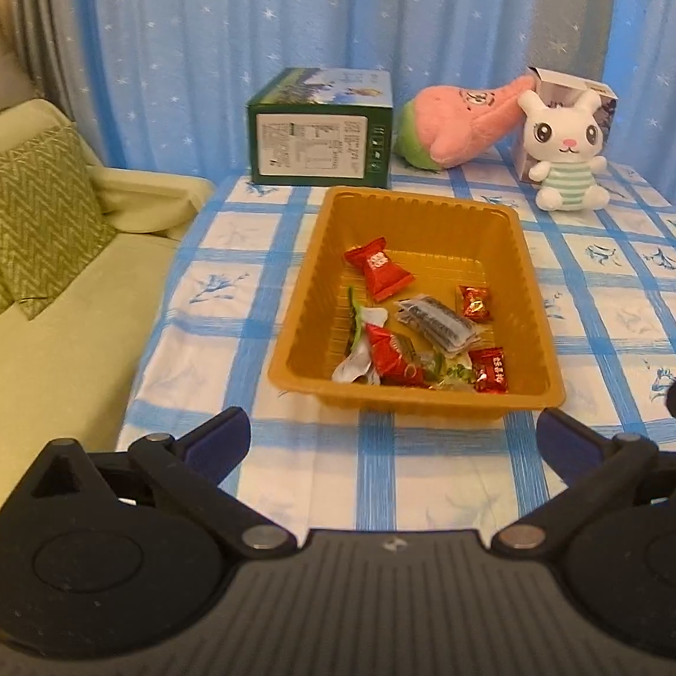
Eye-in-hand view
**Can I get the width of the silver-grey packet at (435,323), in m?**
Approx. 0.037 m

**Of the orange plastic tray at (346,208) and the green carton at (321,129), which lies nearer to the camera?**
The orange plastic tray

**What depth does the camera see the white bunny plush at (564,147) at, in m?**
Approx. 0.570 m

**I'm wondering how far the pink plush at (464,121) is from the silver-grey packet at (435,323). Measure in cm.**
Approx. 38.8 cm

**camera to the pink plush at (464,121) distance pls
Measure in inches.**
Approx. 24.8 in

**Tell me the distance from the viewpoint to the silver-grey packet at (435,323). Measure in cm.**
Approx. 39.1 cm

